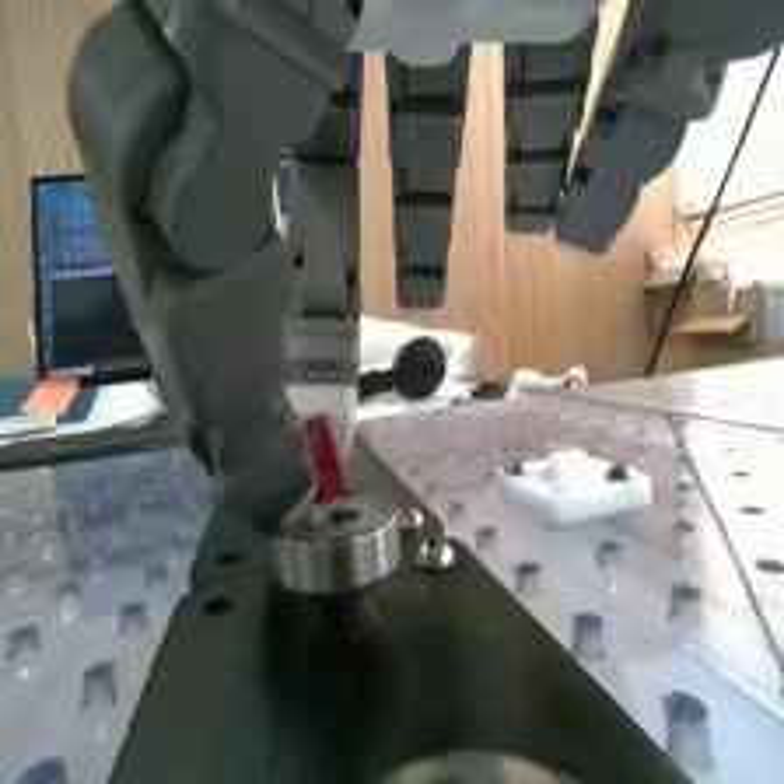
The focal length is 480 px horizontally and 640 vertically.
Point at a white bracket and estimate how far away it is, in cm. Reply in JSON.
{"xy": [575, 488], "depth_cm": 15.4}
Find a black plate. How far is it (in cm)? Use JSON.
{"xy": [376, 673], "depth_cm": 7.7}
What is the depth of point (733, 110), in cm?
290.4
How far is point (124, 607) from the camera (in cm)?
12.9
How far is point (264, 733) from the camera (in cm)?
6.8
